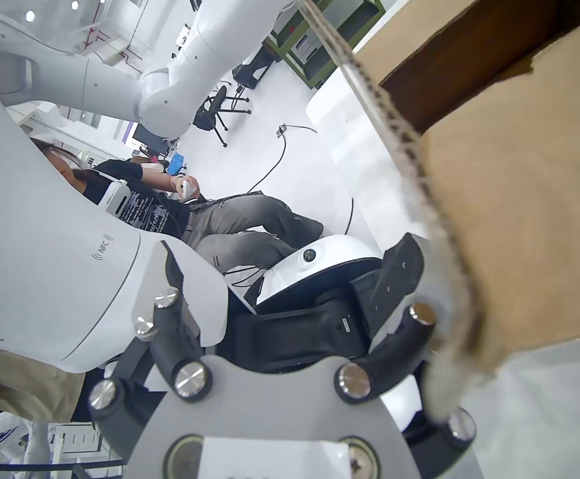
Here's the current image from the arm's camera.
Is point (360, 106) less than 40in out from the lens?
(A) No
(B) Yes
B
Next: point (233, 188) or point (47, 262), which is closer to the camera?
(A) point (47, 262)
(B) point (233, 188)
A
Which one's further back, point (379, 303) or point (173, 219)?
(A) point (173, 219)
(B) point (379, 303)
A
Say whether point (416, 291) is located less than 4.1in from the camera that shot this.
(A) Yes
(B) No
A
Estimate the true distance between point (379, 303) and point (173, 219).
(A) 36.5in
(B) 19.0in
A
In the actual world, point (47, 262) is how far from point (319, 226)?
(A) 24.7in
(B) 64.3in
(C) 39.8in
C
